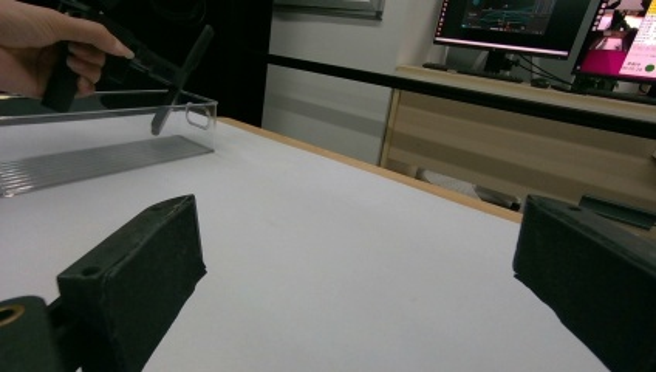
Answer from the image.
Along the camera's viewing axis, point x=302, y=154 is 547 millimetres out.
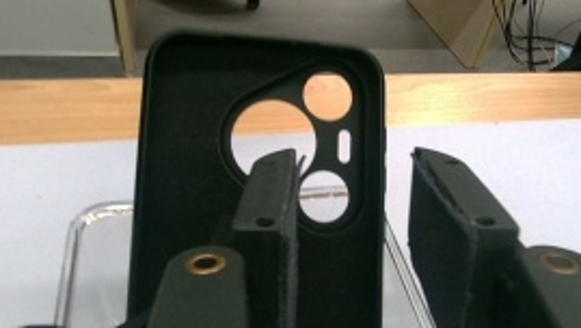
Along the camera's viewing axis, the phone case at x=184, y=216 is 142 millimetres out.
